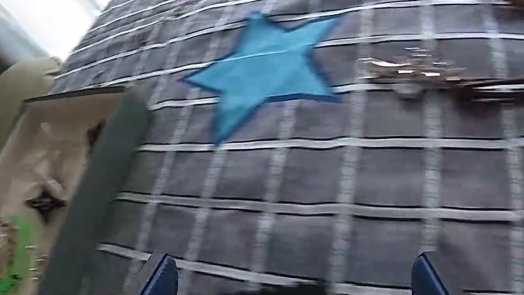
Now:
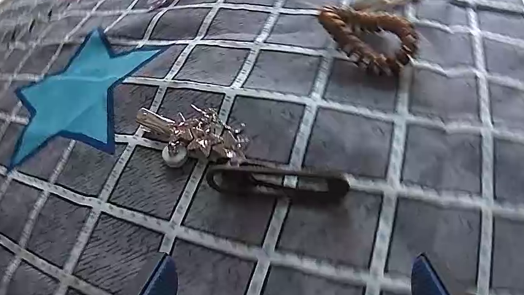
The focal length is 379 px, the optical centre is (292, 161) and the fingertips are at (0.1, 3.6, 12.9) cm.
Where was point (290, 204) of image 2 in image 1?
[511, 106]
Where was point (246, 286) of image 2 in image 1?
[506, 167]
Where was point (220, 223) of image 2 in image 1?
[466, 130]
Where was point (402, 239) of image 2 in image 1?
out of view
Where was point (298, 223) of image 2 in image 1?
[519, 118]
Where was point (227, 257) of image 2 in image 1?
[484, 151]
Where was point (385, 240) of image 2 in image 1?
out of view
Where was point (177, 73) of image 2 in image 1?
[371, 31]
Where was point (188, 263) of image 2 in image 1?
[456, 165]
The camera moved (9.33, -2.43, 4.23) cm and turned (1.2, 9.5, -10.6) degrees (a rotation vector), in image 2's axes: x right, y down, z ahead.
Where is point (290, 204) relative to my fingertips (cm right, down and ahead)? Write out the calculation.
Same point in image 1: (511, 106)
Lens distortion: too large to triangulate
Estimated depth: about 15.6 cm
Right of the camera = (x - centre x) * depth / focal length = (290 - 292) * 15.6 / 379 = -0.1 cm
Down from the camera = (y - centre y) * depth / focal length = (204 - 161) * 15.6 / 379 = 1.8 cm
From the fingertips = (right, down, depth) - fingertips = (-0.1, 1.8, 15.6) - (0.1, 3.6, 12.9) = (-0.2, -1.8, 2.7) cm
Is that point where the fingertips would close? no
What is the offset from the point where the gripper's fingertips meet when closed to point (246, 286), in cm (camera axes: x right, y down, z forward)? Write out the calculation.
Same point in image 1: (506, 167)
Lens distortion: too large to triangulate
Estimated depth: about 13.9 cm
Right of the camera: about -1.7 cm
Down from the camera: about 4.8 cm
From the fingertips = (right, down, depth) - fingertips = (-1.7, 4.8, 13.9) - (0.1, 3.6, 12.9) = (-1.8, 1.2, 1.0) cm
Is that point where the fingertips would close? maybe
